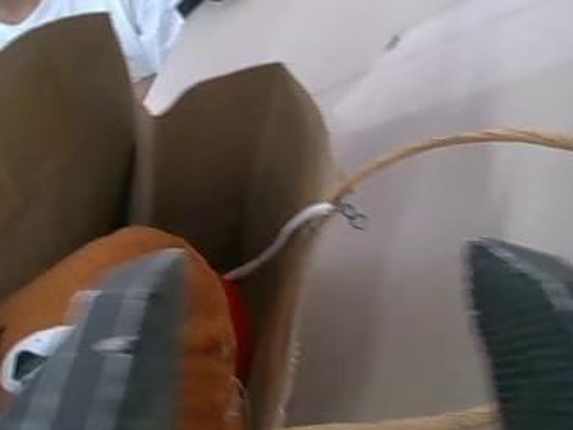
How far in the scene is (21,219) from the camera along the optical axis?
236 millimetres

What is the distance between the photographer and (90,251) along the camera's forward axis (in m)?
0.228

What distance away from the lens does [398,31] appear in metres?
0.344

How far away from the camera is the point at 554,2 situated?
0.842ft

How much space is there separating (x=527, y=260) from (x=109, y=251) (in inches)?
6.38

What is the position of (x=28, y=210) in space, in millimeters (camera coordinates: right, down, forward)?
(-92, -2, 237)

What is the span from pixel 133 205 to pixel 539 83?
15.7cm

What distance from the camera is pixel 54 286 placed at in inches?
8.56

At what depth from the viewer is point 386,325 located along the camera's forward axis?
0.232m

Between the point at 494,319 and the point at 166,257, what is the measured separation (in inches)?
1.86

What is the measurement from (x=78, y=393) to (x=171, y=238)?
0.167 m

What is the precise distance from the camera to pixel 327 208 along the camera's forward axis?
200 millimetres

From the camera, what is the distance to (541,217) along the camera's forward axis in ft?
0.673

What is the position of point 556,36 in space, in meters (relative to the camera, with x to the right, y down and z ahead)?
(0.097, -0.064, 0.245)

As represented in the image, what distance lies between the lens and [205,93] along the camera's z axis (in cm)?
25.0

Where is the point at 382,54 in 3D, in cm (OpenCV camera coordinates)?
(4.9, -8.2, 34.6)
